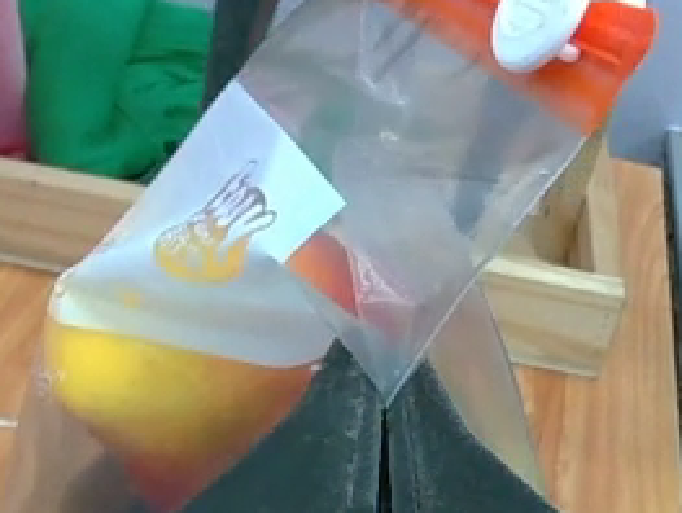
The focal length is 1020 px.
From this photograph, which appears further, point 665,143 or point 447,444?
point 665,143

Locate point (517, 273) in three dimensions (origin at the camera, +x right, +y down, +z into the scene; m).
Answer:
(0.085, 0.008, 0.488)

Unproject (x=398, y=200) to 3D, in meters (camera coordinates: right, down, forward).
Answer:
(0.007, -0.007, 0.129)

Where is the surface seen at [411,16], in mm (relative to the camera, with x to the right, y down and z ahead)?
(10, -33, 139)

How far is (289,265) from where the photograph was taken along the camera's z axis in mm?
132

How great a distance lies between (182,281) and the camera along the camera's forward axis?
0.141 m

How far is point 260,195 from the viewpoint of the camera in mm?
137

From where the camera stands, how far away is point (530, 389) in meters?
0.500

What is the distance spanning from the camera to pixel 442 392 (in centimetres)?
11.8

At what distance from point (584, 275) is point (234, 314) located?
1.240 feet

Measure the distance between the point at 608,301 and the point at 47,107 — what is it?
0.996 ft

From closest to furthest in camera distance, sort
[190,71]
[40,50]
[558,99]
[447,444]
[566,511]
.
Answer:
1. [447,444]
2. [558,99]
3. [566,511]
4. [40,50]
5. [190,71]

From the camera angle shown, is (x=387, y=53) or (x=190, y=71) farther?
(x=190, y=71)

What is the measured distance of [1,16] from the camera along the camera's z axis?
50.4cm

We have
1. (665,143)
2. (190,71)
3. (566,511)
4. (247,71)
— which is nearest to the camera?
(247,71)

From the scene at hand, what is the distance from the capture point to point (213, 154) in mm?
145

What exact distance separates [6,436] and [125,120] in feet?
0.639

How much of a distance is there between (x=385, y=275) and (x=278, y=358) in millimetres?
21

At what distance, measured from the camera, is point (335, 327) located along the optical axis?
12.6cm

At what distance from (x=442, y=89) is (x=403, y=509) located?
65 mm

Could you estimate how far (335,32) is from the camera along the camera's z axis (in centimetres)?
14.4

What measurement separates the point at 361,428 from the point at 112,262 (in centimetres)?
5.8
